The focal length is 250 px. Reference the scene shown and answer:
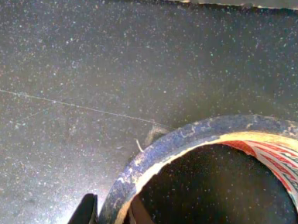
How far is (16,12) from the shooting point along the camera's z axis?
0.529 feet

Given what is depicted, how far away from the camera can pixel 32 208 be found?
5.26 inches

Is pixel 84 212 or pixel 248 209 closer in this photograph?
pixel 84 212

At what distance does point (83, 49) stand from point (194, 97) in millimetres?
70

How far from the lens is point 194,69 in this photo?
138 millimetres

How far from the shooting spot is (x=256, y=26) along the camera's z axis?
0.454 feet

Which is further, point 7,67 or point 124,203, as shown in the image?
point 7,67

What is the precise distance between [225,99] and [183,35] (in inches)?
1.64

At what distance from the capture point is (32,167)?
138 mm

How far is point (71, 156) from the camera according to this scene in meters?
0.137

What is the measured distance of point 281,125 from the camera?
85 mm

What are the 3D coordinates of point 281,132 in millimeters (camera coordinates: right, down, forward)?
(40, 6, 84)

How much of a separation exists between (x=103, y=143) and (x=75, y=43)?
0.208 ft

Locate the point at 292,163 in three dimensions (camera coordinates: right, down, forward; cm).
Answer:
(5.4, 1.9, 10.4)

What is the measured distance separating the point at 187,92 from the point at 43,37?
0.096 meters

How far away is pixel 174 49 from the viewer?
0.141 meters

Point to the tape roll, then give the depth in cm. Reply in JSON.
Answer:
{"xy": [204, 136], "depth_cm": 8.4}

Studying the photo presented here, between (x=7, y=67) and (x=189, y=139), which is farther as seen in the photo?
(x=7, y=67)
